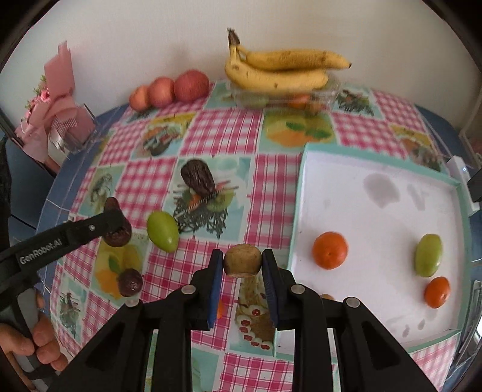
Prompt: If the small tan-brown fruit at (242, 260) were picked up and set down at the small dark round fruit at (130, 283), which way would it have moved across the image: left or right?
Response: left

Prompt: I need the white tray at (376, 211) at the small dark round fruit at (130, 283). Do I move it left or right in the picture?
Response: left

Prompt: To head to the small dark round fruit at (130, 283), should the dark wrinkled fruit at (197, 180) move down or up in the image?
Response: down

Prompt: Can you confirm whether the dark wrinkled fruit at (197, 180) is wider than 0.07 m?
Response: no

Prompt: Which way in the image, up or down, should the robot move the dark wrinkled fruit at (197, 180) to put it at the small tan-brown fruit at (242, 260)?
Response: down

